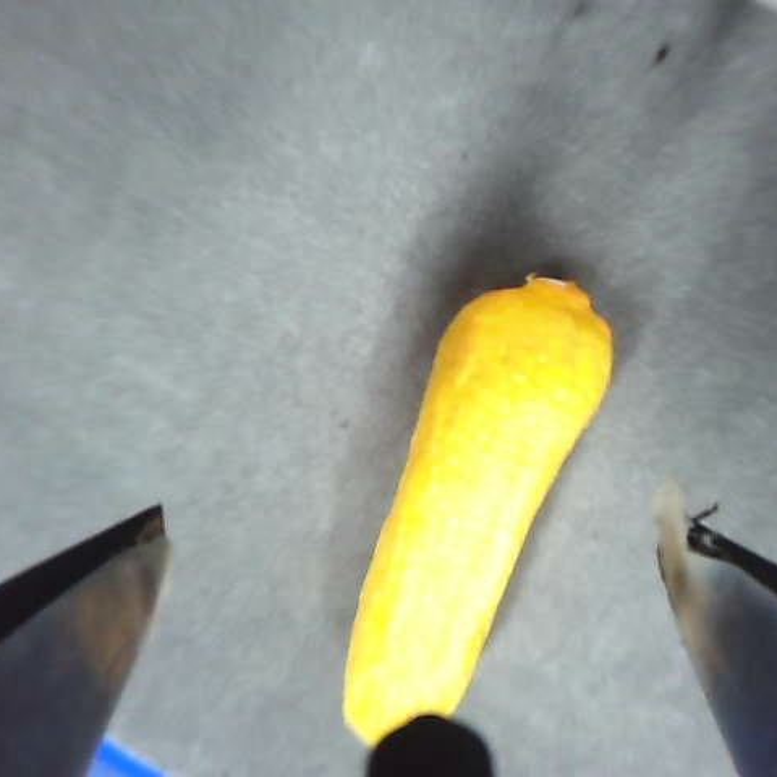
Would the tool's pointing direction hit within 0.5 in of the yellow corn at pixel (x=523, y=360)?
no
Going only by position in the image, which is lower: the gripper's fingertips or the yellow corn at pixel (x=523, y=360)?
In the image, the gripper's fingertips appear lower than the yellow corn at pixel (x=523, y=360).
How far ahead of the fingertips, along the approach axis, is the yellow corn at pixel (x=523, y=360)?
4.2 cm in the pointing direction.
